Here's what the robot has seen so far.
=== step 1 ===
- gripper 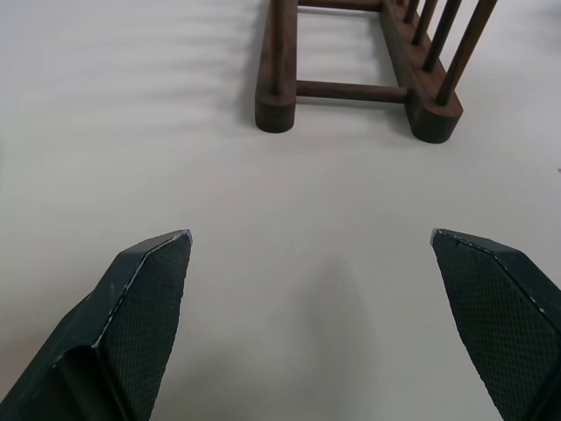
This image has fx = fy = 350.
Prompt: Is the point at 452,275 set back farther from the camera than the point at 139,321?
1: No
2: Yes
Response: 2

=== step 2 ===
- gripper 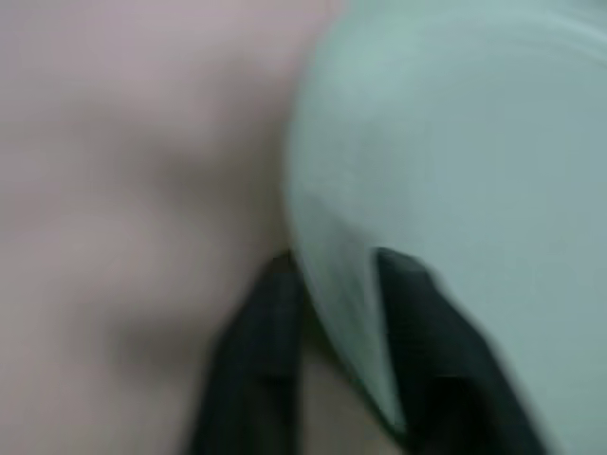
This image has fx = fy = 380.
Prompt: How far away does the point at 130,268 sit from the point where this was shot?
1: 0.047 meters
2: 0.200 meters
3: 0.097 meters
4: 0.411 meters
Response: 3

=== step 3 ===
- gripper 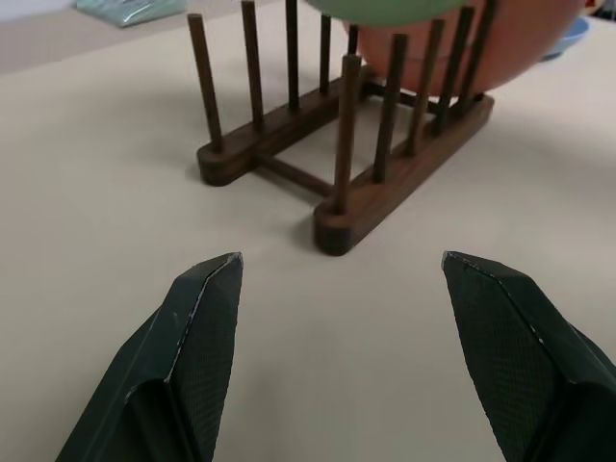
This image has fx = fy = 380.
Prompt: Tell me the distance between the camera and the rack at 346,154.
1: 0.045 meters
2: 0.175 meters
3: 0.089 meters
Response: 2

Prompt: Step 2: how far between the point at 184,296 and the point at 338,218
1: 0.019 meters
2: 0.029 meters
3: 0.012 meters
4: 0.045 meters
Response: 4

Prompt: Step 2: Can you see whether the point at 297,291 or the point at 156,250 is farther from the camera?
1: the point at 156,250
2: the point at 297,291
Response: 1

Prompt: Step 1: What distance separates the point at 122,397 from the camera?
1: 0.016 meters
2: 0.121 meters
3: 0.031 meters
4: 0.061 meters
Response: 4

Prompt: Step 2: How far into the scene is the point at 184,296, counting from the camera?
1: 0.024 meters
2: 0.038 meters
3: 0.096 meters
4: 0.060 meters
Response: 3

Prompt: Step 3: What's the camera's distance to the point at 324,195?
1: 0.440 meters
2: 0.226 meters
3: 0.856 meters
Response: 2

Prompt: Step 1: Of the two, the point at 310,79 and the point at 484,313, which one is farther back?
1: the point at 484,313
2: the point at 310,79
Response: 2

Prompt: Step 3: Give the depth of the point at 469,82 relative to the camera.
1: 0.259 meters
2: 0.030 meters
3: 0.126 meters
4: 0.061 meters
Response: 1

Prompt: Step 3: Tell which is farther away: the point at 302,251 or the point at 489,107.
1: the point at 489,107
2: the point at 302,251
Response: 1

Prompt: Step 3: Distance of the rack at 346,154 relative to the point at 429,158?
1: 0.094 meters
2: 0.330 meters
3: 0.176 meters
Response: 1

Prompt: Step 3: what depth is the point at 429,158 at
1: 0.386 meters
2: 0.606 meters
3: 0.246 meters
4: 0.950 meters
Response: 3

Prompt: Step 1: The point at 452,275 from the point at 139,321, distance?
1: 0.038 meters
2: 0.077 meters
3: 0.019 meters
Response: 2

